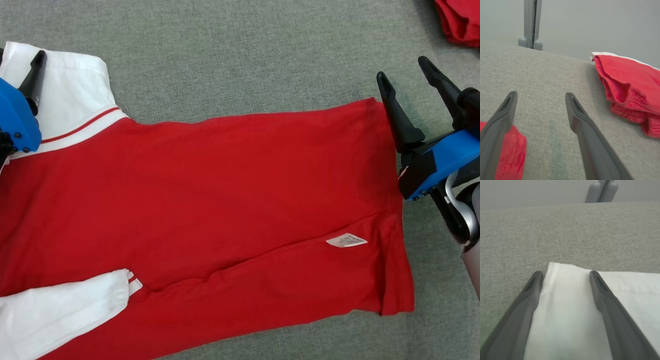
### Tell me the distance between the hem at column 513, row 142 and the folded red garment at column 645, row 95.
0.139m

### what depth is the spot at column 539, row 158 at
0.112m

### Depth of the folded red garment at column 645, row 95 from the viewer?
0.143m

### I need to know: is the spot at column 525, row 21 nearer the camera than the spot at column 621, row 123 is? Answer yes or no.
No

